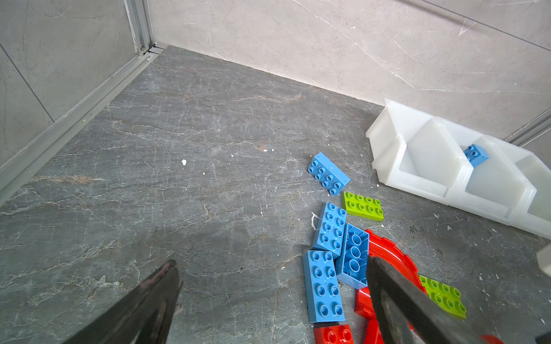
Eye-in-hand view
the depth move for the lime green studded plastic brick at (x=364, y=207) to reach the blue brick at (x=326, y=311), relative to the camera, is closer
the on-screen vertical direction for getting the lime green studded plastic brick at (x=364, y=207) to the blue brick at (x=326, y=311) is down
